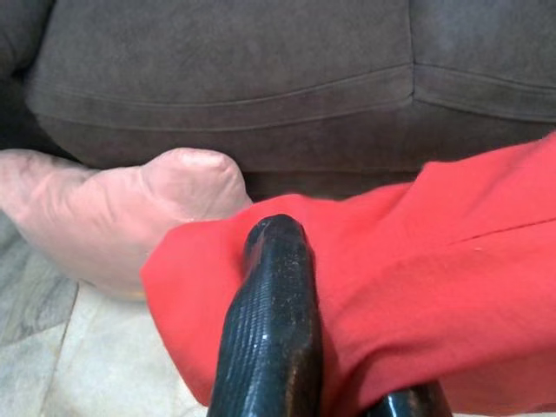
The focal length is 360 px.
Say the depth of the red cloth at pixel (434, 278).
~6 cm
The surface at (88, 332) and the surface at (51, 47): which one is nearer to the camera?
the surface at (51, 47)
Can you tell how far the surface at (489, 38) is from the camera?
~37 cm
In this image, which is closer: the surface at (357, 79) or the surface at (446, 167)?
the surface at (446, 167)
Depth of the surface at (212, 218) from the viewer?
~50 cm
